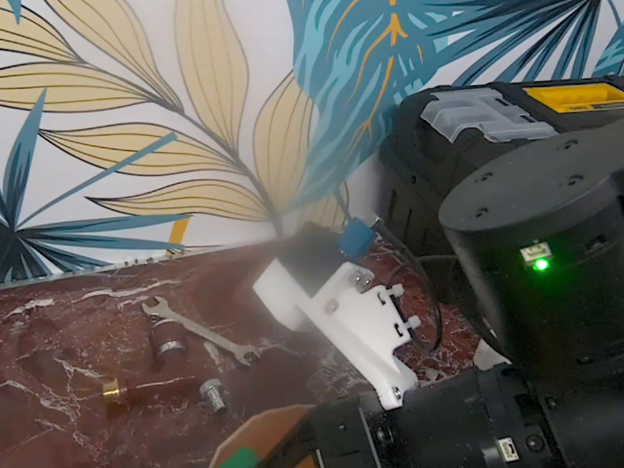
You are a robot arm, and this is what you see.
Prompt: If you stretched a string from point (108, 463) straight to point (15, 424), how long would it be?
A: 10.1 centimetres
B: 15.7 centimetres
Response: A

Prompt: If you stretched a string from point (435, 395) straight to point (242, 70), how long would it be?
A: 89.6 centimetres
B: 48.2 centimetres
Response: B

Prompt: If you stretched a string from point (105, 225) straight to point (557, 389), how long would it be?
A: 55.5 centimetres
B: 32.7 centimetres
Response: A

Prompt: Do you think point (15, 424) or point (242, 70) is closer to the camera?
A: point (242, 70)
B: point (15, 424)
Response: B

